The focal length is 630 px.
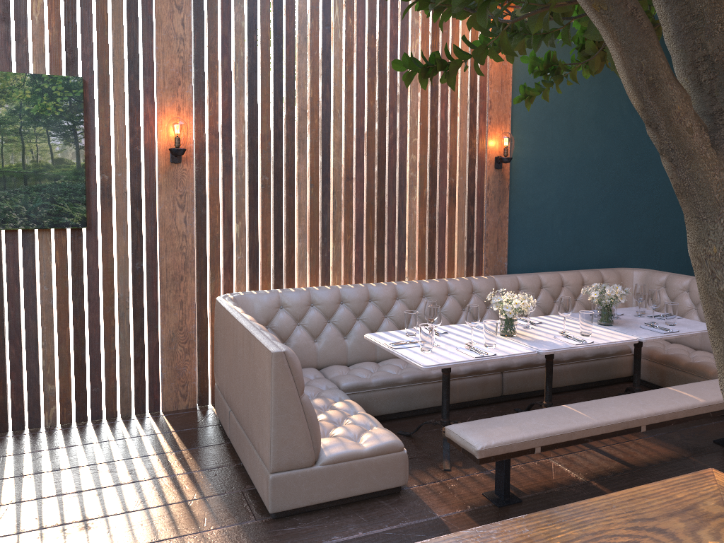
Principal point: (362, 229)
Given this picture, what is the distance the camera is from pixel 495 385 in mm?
4709

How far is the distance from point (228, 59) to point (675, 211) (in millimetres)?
4788

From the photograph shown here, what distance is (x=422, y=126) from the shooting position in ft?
17.1

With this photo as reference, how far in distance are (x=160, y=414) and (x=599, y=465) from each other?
9.68 ft

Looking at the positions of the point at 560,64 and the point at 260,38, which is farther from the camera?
the point at 260,38

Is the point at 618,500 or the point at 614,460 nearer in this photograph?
the point at 618,500

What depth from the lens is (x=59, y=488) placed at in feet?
11.1

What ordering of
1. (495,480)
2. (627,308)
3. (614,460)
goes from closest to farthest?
(495,480) < (614,460) < (627,308)

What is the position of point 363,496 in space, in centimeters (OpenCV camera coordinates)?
(1, 140, 328)

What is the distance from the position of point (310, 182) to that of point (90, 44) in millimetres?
1784

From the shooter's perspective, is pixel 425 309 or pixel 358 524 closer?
pixel 358 524

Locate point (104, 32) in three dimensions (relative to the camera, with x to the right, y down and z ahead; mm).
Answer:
(-1726, -1316, 4190)

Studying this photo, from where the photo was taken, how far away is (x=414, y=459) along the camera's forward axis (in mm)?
3774

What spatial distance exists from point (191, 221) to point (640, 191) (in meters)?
4.42

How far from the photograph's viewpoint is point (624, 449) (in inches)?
156

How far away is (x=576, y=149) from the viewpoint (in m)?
5.92

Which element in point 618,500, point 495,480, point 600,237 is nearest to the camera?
point 618,500

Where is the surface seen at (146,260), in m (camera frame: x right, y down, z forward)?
(-1.52, 0.22, 4.41)

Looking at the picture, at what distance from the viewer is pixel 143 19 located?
169 inches

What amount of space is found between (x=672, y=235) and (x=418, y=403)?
12.2 feet

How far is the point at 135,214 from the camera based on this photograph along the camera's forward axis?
4.35 meters

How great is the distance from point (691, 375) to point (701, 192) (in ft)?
16.6

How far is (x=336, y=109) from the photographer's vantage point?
4887mm
